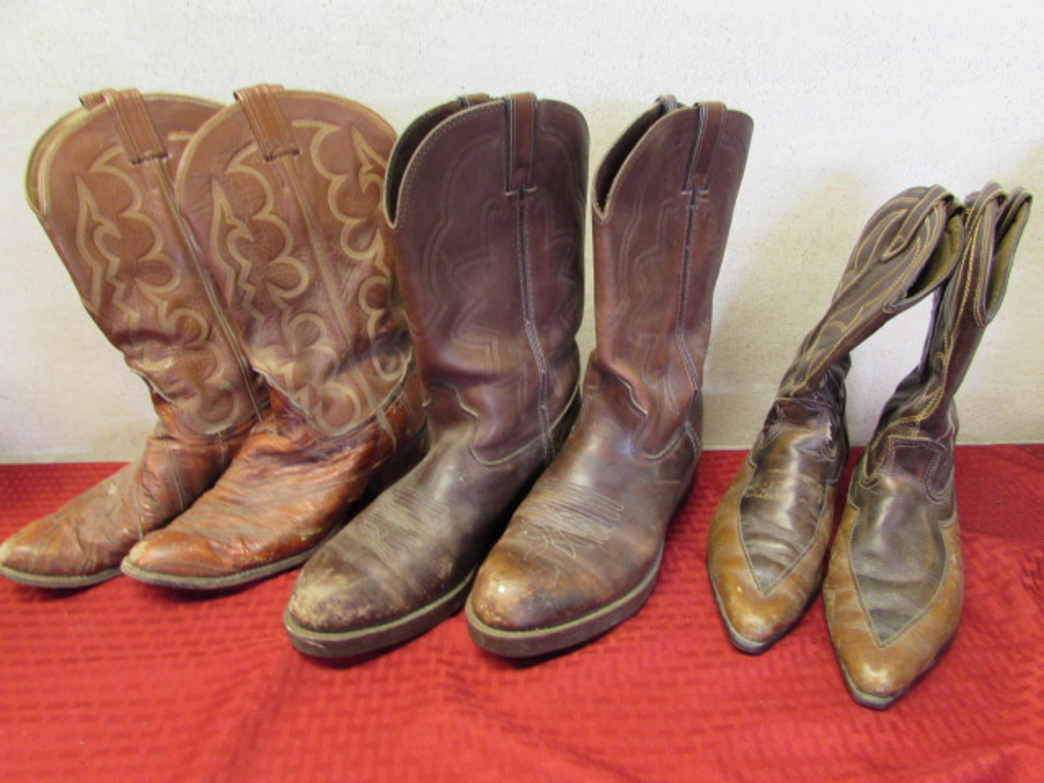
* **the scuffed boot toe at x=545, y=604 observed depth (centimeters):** 43.9
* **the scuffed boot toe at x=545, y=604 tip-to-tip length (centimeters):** 10.5
